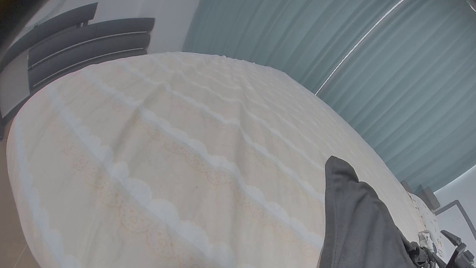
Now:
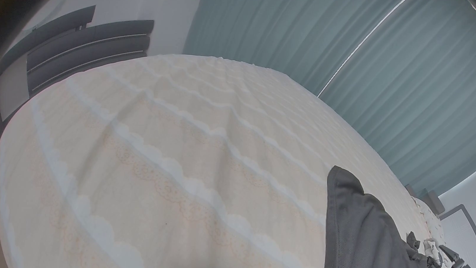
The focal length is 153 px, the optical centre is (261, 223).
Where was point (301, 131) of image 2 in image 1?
[301, 125]
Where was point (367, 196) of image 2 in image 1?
[361, 183]
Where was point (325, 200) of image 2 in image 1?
[323, 182]
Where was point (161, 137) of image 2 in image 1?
[185, 122]
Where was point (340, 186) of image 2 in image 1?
[337, 173]
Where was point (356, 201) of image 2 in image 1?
[351, 187]
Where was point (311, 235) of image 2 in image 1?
[313, 208]
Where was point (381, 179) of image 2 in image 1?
[376, 173]
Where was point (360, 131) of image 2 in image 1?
[357, 128]
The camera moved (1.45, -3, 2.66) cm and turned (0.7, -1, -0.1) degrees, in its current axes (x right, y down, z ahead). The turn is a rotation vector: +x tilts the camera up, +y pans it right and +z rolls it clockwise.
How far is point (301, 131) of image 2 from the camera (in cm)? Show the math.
In image 1: (301, 125)
Lens distortion: too large to triangulate
Depth ≈ 29.8 cm
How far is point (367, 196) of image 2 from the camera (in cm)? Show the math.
In image 1: (361, 183)
Lens distortion: too large to triangulate
Depth ≈ 27.8 cm
